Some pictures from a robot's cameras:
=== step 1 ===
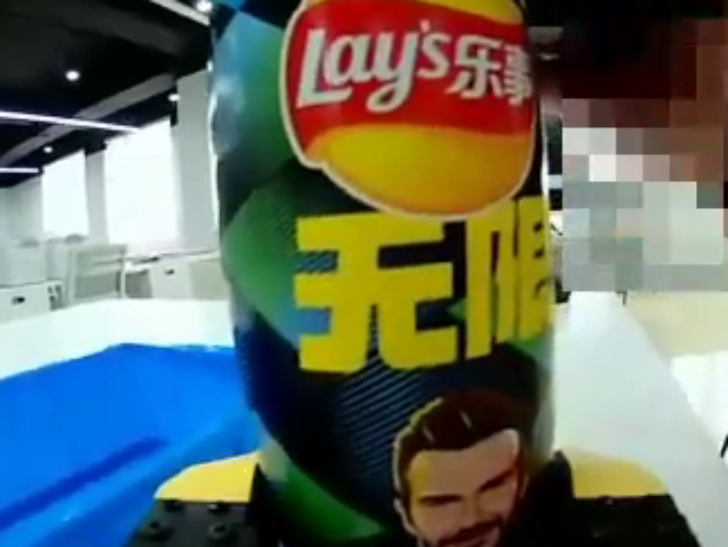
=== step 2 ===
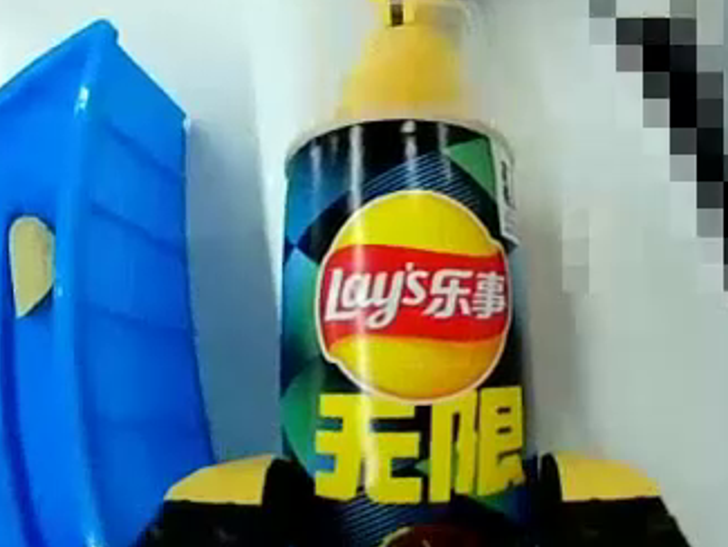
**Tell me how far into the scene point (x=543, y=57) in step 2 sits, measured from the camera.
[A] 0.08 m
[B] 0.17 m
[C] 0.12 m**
B

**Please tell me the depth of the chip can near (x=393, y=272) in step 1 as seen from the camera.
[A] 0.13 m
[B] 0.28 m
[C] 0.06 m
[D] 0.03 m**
C

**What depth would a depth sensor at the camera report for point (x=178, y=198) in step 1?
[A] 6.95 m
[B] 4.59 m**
B

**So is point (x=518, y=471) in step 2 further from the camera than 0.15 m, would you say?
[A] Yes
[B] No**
B

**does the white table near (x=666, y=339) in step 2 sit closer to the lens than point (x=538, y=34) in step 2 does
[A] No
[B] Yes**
B

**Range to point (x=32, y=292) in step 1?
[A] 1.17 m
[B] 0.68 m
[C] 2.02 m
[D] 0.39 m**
C

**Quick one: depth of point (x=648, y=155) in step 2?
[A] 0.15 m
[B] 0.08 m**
A

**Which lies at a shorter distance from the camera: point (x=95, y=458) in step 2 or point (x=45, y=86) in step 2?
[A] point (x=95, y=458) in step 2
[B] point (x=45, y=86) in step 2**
A

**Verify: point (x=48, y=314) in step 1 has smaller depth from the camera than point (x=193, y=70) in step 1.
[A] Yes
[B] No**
A

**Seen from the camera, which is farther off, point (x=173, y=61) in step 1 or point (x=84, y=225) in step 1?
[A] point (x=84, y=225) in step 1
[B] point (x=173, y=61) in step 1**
A

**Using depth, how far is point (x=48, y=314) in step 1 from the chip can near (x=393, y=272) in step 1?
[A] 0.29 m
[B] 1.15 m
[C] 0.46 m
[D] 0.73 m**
B

